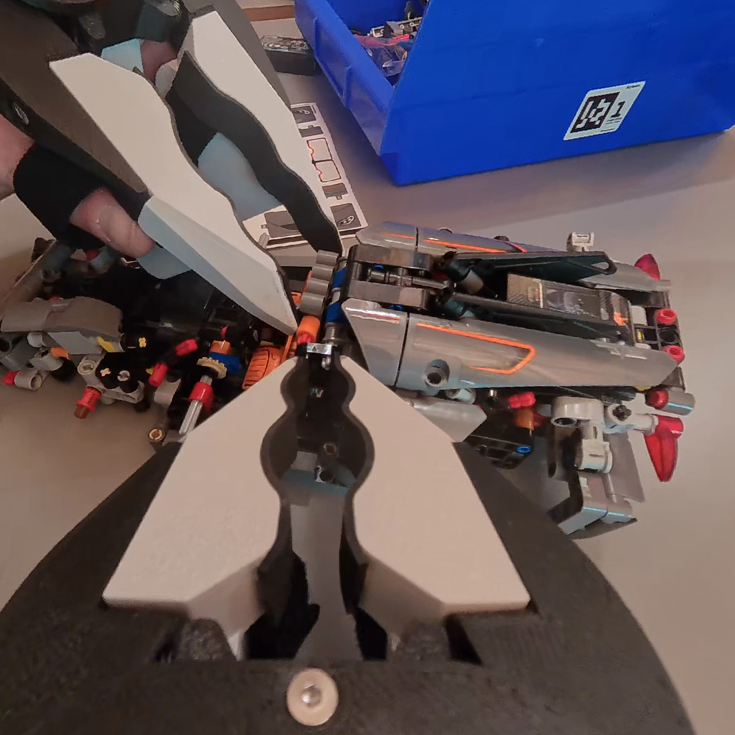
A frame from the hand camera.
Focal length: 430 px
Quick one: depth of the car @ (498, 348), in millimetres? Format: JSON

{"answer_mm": 144}

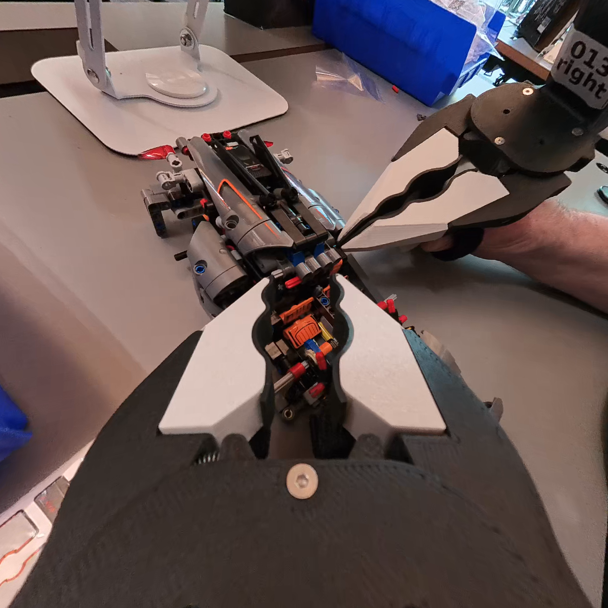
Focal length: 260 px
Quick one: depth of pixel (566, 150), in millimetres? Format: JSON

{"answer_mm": 150}

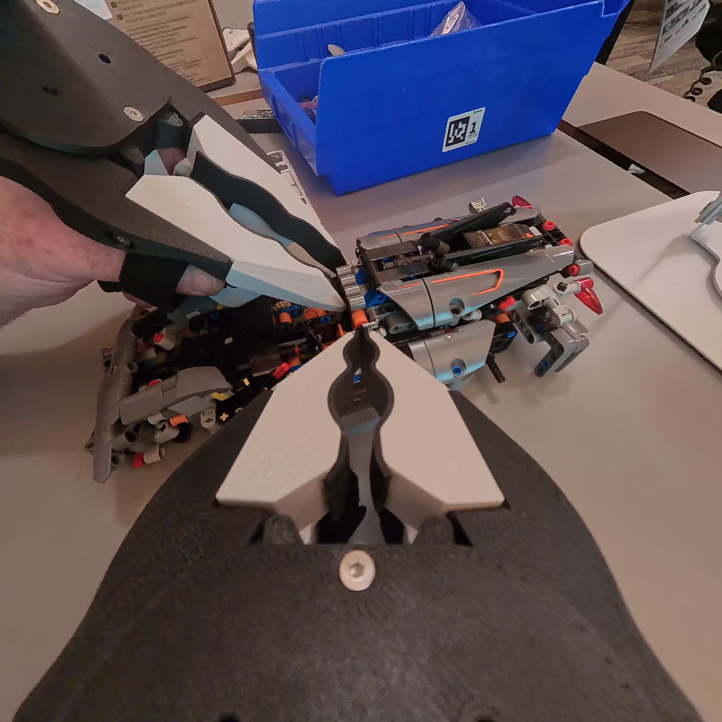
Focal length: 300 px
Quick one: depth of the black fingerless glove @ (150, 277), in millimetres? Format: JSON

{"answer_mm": 132}

